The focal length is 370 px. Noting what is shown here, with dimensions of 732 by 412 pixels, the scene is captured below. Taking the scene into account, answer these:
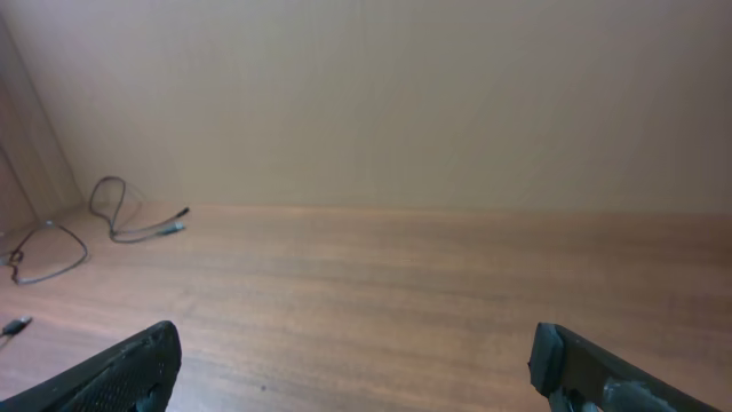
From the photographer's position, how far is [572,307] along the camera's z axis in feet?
1.235

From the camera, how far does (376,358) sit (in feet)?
1.145

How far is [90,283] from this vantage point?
1.809 ft

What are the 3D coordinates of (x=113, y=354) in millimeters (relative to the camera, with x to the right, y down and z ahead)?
(-48, 29, 71)

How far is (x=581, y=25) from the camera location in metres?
0.469

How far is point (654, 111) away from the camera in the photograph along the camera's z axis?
1.572 feet

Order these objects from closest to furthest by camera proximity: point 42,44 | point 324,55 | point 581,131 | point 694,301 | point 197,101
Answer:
point 694,301 → point 581,131 → point 324,55 → point 197,101 → point 42,44

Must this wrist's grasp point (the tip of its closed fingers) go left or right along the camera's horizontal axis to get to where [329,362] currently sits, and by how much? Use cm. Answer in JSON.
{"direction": "left", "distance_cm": 3.1}

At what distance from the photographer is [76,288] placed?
0.543 meters

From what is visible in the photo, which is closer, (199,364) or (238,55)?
(199,364)

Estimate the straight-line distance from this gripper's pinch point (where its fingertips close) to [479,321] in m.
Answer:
0.317

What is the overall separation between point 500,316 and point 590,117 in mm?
319

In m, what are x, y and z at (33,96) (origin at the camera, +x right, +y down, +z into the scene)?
(-0.765, -0.253, 0.855)

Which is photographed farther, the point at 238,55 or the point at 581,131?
the point at 238,55

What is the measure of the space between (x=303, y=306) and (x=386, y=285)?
0.333 ft

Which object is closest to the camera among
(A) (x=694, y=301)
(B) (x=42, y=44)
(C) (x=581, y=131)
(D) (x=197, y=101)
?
(A) (x=694, y=301)

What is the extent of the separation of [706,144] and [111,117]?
1063 millimetres

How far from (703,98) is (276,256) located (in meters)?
0.600

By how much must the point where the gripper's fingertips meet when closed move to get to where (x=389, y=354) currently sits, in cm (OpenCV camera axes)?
(2.6, 10.6, 25.7)

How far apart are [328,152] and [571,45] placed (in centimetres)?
39.9

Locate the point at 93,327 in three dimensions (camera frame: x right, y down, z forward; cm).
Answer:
(-32.9, 14.9, 44.8)

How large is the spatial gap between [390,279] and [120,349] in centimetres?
40.5

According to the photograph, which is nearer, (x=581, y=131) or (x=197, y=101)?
(x=581, y=131)

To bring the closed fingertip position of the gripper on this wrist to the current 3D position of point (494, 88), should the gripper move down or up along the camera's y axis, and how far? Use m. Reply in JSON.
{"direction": "up", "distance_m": 0.203}

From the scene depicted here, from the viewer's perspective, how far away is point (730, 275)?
1.282 feet

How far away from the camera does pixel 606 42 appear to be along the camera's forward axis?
46.7cm

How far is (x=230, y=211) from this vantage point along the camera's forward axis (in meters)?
0.756
